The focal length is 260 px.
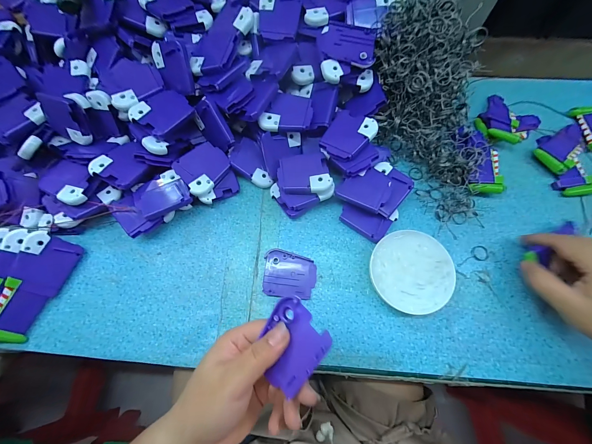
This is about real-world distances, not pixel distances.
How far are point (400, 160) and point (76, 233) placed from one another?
43.1 centimetres

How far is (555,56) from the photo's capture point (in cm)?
35.9

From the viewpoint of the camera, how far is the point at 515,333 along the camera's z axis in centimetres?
28.3

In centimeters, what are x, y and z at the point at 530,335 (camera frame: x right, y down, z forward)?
(25.7, 12.4, 28.2)

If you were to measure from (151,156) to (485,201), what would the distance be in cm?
41.8

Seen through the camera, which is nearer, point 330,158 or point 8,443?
point 330,158

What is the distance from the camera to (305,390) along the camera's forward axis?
0.610 ft

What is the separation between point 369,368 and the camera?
27.6cm

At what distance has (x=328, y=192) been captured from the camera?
31.5cm

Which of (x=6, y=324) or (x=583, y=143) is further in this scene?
(x=583, y=143)

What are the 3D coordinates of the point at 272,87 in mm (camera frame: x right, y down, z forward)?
(-28, -161, 309)

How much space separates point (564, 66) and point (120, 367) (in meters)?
1.337

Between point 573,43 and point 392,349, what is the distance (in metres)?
0.464

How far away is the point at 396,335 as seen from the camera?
285 mm

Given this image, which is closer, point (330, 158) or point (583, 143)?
point (330, 158)

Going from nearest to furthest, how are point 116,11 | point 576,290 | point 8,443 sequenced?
1. point 576,290
2. point 116,11
3. point 8,443

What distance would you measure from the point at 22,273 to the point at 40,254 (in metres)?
0.026

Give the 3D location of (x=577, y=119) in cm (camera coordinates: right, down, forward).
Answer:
(40.0, -14.7, 36.7)

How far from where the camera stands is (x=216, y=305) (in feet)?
0.983

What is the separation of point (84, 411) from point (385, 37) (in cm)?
121.0

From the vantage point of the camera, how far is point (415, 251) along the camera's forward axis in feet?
0.960

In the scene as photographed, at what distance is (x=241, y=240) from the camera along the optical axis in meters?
0.323

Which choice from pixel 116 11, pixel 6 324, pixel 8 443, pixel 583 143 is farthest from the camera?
pixel 8 443
